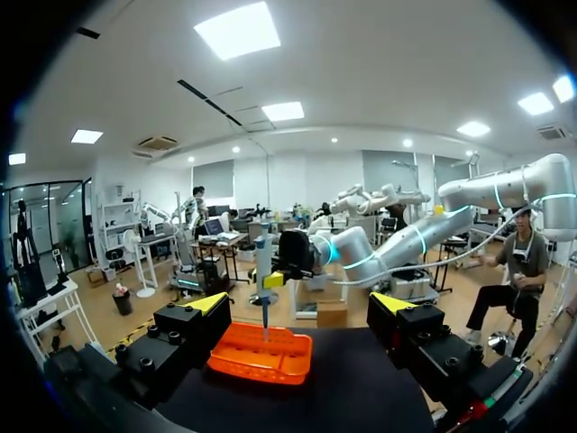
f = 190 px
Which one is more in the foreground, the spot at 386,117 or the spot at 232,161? spot at 386,117
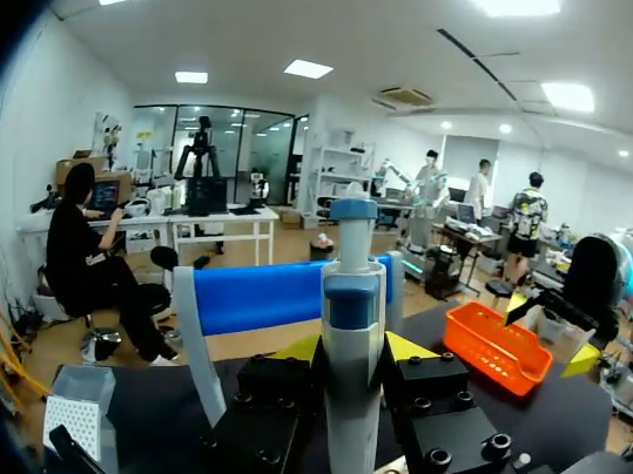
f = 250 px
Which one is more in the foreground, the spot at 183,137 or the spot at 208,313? spot at 208,313
